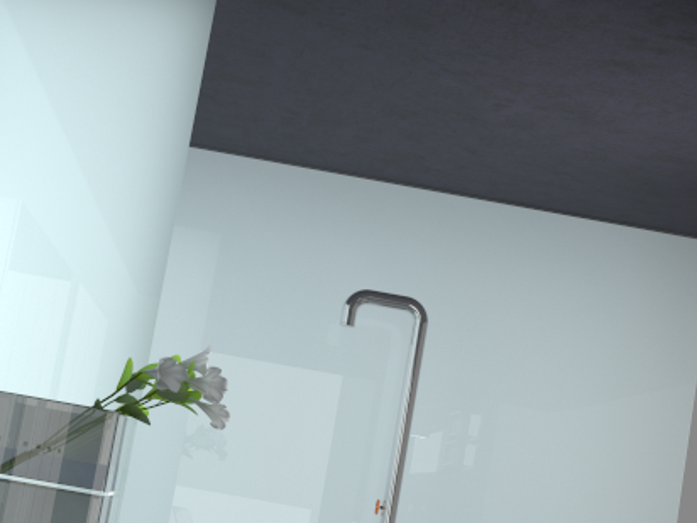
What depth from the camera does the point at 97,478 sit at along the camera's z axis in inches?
263

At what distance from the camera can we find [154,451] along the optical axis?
37.0ft

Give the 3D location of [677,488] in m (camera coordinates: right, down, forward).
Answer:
(2.52, 1.74, 11.56)

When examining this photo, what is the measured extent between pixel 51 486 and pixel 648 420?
20.2ft

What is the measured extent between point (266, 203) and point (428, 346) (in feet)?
5.47

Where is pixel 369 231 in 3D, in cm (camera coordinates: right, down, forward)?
(16, -23, 1167)

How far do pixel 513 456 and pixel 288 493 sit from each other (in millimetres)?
1748

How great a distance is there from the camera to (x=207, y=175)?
11.6m

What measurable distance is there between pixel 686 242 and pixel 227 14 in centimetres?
501

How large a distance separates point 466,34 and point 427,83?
103 cm

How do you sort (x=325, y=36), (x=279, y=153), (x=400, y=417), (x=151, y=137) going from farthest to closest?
(x=279, y=153)
(x=400, y=417)
(x=325, y=36)
(x=151, y=137)

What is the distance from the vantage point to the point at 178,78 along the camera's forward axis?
25.6 ft

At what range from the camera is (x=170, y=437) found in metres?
11.3

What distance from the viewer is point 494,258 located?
1171 cm

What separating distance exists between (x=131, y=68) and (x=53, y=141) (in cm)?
55

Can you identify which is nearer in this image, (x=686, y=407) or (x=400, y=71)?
(x=400, y=71)

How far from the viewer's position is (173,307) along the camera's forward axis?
11.5 meters

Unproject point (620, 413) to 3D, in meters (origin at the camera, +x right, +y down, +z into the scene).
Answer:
(2.09, 1.18, 11.61)

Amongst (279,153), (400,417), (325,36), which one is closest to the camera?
(325,36)

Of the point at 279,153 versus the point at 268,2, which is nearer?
the point at 268,2

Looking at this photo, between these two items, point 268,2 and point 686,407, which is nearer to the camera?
point 268,2

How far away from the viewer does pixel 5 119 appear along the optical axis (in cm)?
769

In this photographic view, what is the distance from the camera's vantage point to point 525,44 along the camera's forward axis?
26.2ft
